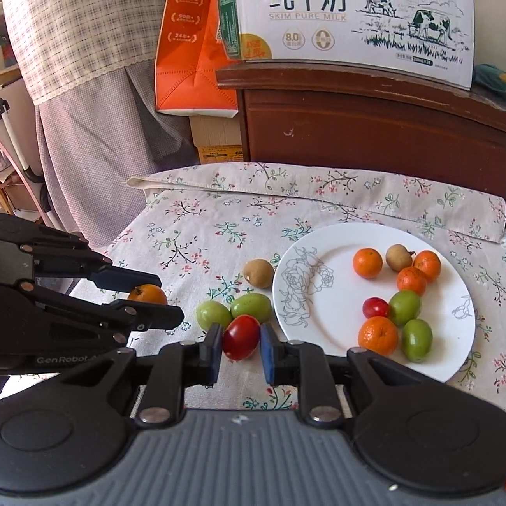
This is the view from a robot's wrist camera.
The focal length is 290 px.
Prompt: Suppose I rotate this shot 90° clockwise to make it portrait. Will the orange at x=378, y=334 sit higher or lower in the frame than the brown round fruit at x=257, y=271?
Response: lower

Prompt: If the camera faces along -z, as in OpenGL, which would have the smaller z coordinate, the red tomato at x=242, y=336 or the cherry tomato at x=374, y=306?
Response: the cherry tomato

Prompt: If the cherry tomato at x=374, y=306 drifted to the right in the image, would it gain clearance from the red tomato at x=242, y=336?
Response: yes

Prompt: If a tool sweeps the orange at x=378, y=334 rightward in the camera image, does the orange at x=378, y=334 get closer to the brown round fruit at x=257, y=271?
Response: no

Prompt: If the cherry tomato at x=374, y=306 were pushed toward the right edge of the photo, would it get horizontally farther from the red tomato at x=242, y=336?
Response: yes

